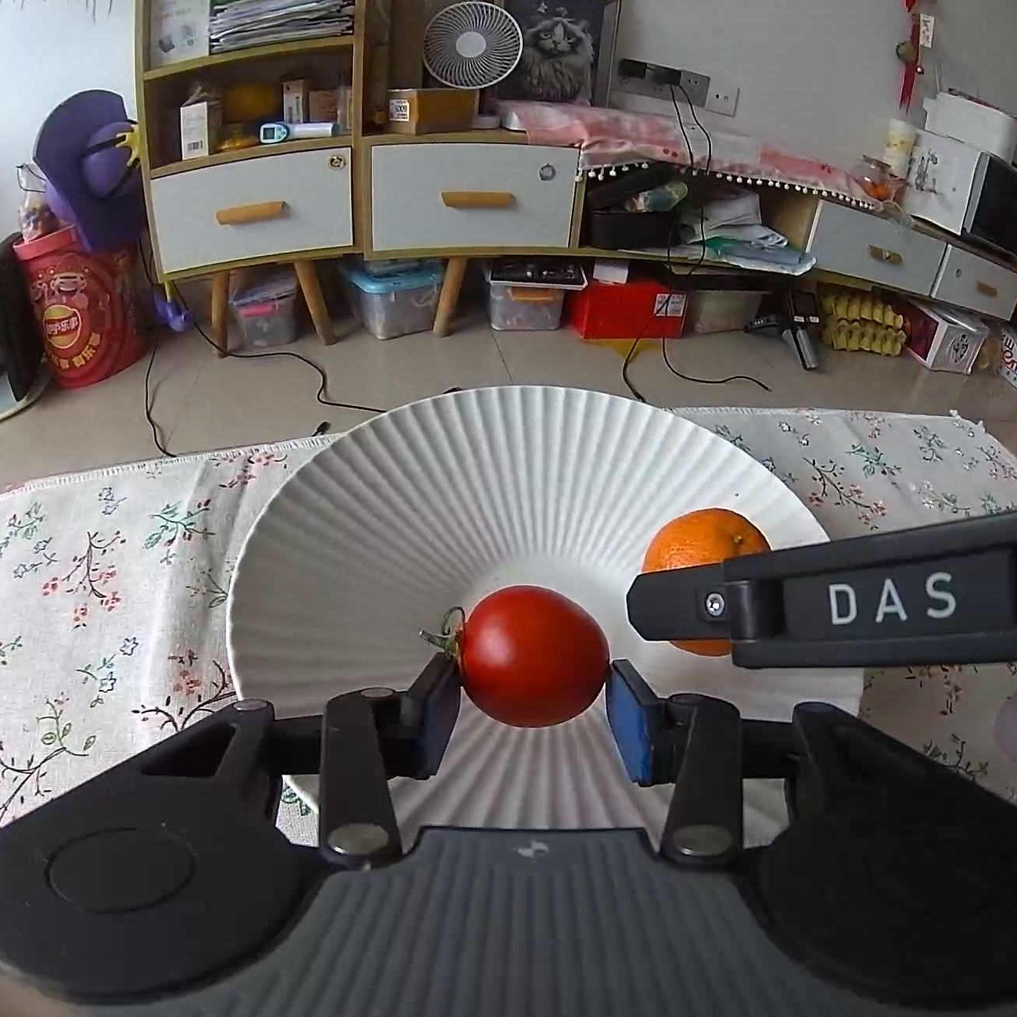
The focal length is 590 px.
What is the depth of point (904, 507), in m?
0.30
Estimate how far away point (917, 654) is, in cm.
6.1
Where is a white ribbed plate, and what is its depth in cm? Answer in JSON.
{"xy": [409, 501], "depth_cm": 22.3}
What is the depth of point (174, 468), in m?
0.26
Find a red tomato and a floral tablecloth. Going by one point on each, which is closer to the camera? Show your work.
Red tomato: at (532, 655), depth ≈ 13.5 cm
Floral tablecloth: at (80, 595), depth ≈ 20.2 cm
Compare the depths: 13.5 < 20.2
Closer to the camera: red tomato
